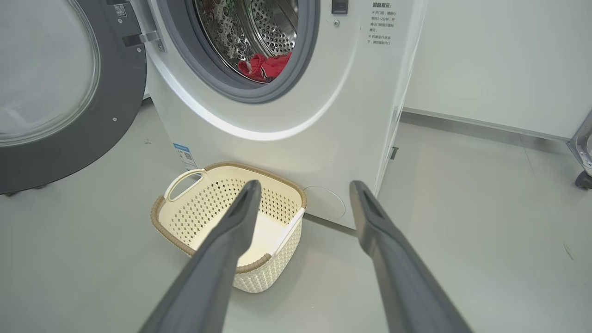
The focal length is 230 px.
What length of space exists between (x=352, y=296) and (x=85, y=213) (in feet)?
2.647

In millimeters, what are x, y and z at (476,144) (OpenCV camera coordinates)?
(724, -154, 881)

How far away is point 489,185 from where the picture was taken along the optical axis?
0.702 meters

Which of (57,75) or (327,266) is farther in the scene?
(327,266)

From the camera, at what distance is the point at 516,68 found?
2.298 feet

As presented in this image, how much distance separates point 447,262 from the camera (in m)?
0.520

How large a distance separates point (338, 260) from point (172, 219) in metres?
0.393

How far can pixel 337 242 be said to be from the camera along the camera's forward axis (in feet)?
1.893

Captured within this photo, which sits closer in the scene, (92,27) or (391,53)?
(391,53)

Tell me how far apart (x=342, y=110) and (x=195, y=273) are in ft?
1.196

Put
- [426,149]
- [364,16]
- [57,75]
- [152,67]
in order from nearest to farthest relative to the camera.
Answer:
[364,16] < [57,75] < [152,67] < [426,149]

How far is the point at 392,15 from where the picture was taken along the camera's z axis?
0.906 feet

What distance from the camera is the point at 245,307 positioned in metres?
0.463

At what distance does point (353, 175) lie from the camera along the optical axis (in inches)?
17.95

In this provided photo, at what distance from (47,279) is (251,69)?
703 millimetres

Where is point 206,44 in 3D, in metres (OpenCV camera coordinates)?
(-0.206, -0.322, 0.519)

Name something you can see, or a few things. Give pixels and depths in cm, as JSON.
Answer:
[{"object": "washing machine", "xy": [277, 153], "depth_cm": 50.5}, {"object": "clothes", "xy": [266, 67], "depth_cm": 48.8}]

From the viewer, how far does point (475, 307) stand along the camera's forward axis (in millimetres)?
439
